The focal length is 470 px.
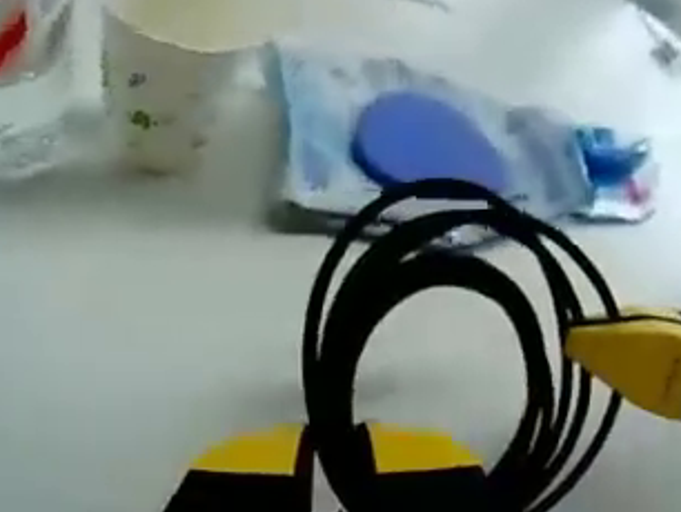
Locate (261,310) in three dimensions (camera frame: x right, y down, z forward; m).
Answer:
(-0.033, 0.023, 0.195)

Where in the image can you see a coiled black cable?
(435, 343)

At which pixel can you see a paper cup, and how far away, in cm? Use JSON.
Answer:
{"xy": [170, 72], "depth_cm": 15.0}

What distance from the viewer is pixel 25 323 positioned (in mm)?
151

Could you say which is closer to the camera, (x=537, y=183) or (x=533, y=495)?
(x=533, y=495)

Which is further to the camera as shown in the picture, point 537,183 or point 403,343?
point 537,183

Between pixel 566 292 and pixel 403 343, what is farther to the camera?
pixel 403 343

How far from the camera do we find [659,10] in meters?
1.796

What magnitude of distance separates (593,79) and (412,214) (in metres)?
0.421

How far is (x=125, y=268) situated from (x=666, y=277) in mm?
407

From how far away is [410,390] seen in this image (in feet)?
0.665

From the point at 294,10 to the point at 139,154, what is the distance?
7.68 inches

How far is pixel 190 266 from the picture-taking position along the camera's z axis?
0.192m

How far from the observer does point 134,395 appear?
0.158m

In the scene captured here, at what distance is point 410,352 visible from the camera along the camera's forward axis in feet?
0.696

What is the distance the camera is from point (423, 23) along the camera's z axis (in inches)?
14.99

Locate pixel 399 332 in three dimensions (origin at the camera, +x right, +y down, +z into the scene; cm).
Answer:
(2.7, 3.5, 21.5)

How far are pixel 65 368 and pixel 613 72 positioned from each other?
2.319 ft

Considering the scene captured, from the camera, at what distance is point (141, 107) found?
0.167m
